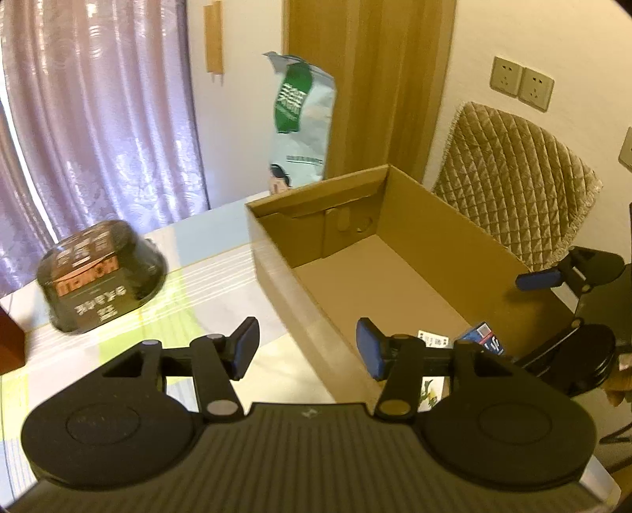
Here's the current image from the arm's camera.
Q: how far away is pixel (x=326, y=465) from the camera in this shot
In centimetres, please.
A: Pixel (x=326, y=465) sits about 4.3 cm away.
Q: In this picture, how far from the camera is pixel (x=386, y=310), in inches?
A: That's 14.4 in.
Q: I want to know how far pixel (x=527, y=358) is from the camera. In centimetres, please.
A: Roughly 14.6 cm from the viewpoint.
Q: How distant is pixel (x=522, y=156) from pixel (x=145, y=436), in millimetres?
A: I get 745 mm.
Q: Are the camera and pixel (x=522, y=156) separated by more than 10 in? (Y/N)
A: Y
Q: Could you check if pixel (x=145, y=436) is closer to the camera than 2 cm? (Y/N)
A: N
